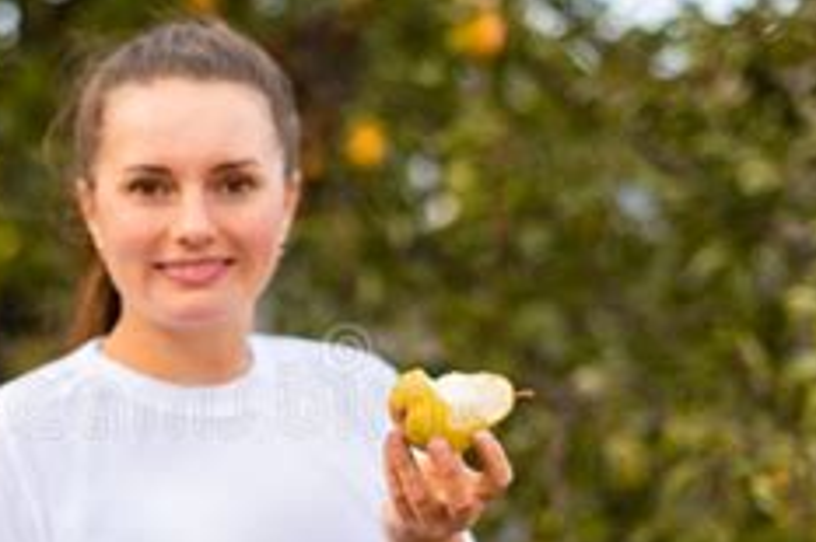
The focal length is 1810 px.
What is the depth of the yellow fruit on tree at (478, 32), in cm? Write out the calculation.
Edges: (451, 32), (507, 32)
Physical span: about 7.8 cm
Apparent span = 507 - 451 = 56 px
Depth = focal length * physical span / apparent span = 1810 * 7.8 / 56 = 252.1 cm
